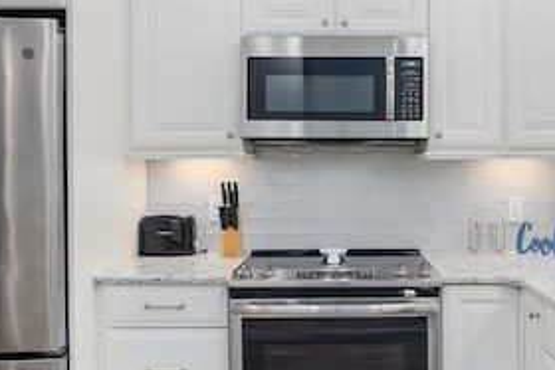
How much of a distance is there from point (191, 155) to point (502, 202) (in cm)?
147

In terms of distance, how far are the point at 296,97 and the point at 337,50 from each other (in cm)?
26

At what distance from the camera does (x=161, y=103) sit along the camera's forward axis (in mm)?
2820

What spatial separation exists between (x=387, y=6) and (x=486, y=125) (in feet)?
2.19

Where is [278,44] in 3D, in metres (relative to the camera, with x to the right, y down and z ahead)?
(0.01, -0.59, 2.67)

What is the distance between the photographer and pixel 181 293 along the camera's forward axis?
2.51 meters

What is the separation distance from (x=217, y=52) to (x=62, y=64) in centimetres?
71

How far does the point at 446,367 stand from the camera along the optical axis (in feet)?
7.90

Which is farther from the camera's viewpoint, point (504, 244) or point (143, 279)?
point (504, 244)

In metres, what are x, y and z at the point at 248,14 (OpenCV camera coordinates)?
(-0.12, -0.73, 2.76)

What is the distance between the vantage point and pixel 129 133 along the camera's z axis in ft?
9.28

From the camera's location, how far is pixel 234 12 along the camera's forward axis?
2.77 metres

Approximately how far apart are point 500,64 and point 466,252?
2.92ft

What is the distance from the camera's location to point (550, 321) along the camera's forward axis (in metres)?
2.05

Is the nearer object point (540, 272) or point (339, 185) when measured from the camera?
point (540, 272)

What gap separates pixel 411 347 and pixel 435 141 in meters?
0.87

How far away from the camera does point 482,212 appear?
118 inches

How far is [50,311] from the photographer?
2.27m

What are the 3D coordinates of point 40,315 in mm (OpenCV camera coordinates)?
(-786, 436, 2266)

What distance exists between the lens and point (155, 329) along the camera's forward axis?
2514 millimetres

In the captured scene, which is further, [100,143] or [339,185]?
[339,185]
